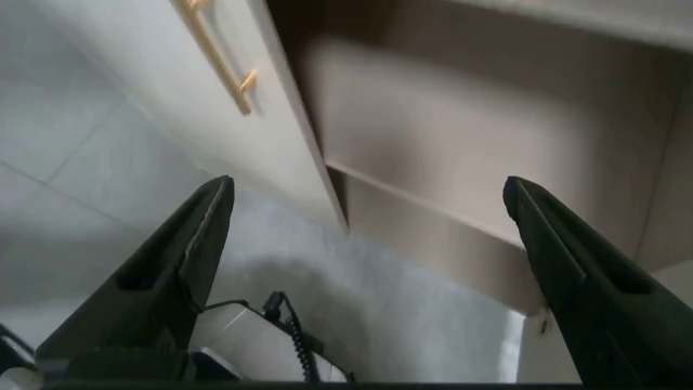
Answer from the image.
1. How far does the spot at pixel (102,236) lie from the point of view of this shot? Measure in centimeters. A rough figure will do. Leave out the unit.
79
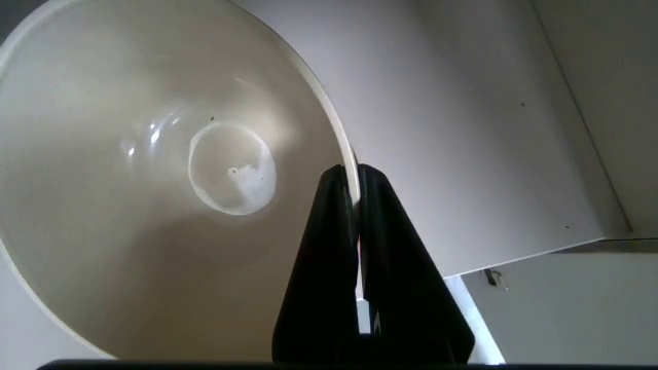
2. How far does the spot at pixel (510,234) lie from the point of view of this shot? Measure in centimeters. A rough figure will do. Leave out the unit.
23
